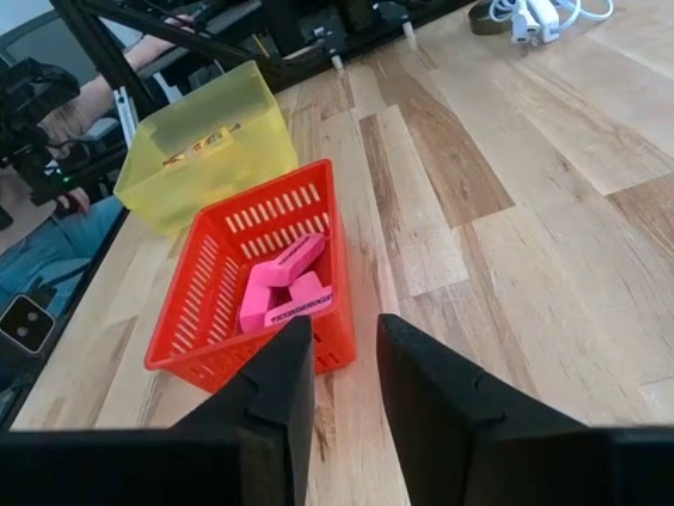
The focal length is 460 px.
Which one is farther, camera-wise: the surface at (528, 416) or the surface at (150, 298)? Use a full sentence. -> Of the surface at (528, 416) and the surface at (150, 298), the camera is farther from the surface at (150, 298).
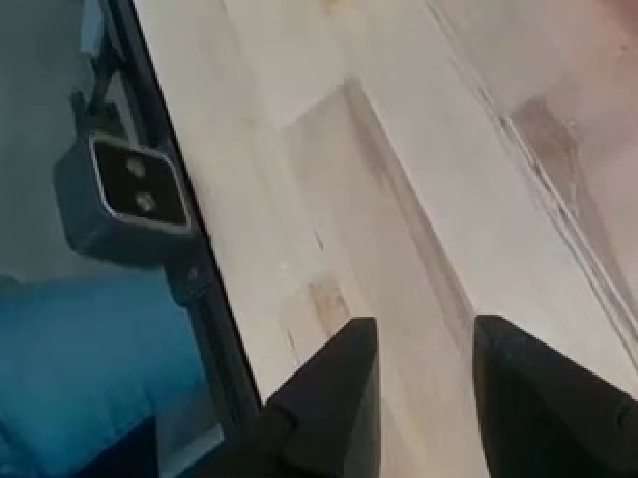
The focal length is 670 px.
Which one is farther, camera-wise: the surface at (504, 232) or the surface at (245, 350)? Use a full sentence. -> Of the surface at (504, 232) and the surface at (245, 350), the camera is farther from the surface at (245, 350).
